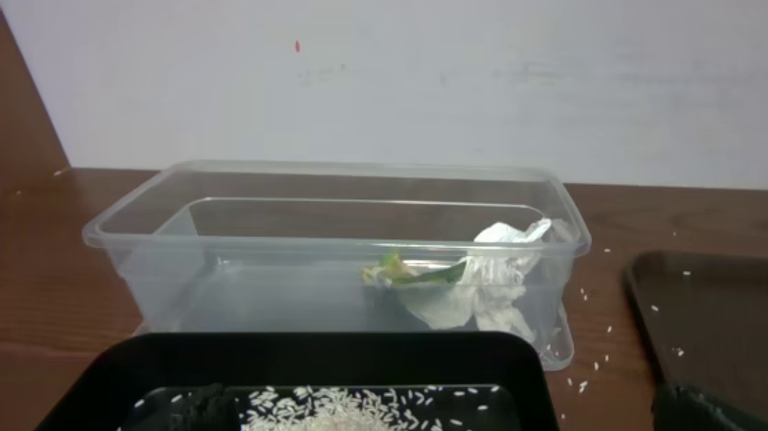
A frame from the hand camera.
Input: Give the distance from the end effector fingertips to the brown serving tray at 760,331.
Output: Looks like 370 mm.
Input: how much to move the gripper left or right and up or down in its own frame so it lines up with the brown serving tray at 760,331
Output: It's 256 mm to the right and 146 mm down in the gripper's frame.
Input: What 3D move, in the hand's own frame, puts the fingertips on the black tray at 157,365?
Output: Measured from the fingertips in gripper coordinates, the black tray at 157,365 lies 188 mm to the left, 125 mm down and 156 mm forward.
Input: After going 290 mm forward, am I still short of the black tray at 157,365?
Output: Nope.
